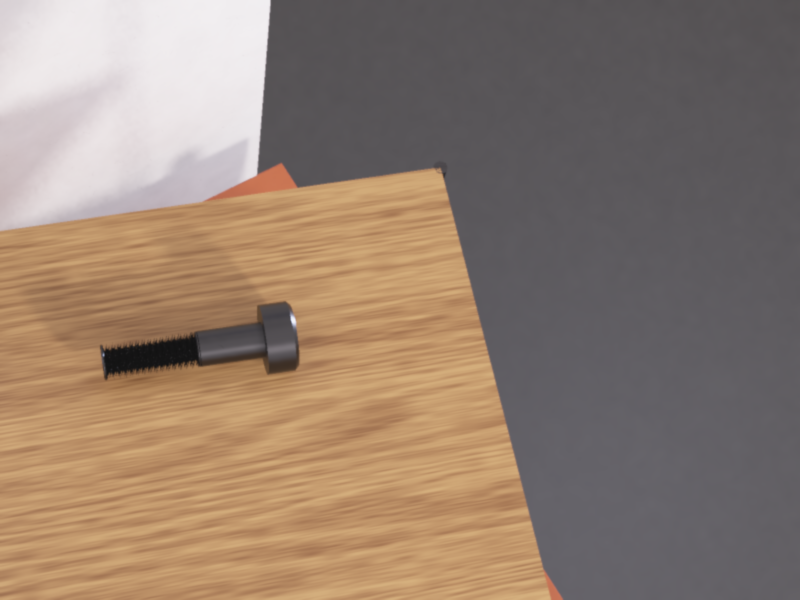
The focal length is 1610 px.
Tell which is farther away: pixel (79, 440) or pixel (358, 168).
Pixel (358, 168)
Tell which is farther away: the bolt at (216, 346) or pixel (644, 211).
Pixel (644, 211)
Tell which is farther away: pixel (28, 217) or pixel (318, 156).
Pixel (318, 156)
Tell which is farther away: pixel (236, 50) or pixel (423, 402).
Pixel (236, 50)
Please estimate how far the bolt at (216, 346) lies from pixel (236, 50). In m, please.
0.64 meters
